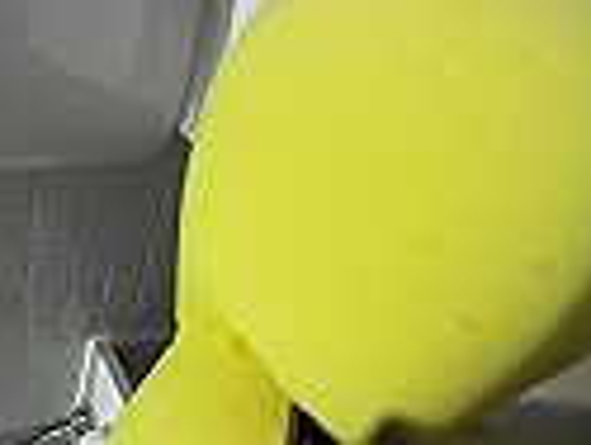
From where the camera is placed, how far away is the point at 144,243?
0.88 meters

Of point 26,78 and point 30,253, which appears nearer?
point 26,78

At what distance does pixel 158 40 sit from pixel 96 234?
0.45m

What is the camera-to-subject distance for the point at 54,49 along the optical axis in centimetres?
42.3

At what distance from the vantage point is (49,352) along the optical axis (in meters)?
0.88

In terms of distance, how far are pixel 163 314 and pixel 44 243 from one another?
0.38 meters

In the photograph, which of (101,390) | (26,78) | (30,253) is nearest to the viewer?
(26,78)

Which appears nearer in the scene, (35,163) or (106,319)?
(35,163)

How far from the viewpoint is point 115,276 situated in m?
0.88

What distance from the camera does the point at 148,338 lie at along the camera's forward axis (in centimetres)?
102.0

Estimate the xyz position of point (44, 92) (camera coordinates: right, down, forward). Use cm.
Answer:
(-28.1, -14.6, 44.2)

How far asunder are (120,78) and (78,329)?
0.65 meters

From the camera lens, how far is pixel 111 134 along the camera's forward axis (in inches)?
20.50

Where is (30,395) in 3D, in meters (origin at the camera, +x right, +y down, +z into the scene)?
(-0.621, 0.406, 0.914)

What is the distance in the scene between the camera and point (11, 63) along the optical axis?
408mm

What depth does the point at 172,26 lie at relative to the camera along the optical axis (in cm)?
48.4

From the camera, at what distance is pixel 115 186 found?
2.494ft

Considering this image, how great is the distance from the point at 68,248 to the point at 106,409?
1.264 feet

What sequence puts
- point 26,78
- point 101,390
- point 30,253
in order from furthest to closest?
point 101,390 > point 30,253 > point 26,78

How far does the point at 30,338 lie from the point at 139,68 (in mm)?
665

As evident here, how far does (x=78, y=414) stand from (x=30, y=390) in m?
0.12

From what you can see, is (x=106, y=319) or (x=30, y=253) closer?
(x=30, y=253)

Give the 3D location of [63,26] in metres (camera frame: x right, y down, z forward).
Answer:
(-0.245, -0.208, 0.419)
